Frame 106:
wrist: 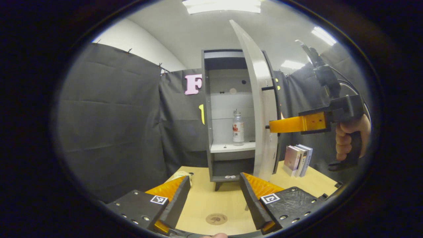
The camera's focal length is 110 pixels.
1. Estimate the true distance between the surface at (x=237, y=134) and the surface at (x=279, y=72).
1256 millimetres
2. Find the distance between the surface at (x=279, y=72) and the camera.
1054 millimetres
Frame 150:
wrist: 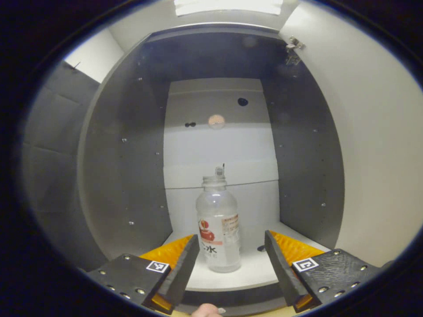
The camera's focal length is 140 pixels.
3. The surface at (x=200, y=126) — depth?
459 millimetres
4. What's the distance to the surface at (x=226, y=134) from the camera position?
456 millimetres
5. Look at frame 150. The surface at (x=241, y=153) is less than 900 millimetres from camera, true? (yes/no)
Yes
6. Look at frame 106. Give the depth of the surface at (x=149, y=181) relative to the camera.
763 millimetres
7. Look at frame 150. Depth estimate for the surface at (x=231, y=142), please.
452 millimetres
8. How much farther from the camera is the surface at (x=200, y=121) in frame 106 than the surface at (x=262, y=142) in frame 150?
647 millimetres
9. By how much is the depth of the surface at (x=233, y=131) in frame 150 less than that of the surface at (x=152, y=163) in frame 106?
426 millimetres
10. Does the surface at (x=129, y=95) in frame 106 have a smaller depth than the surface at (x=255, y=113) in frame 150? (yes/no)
No
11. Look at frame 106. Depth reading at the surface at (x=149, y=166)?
839 millimetres
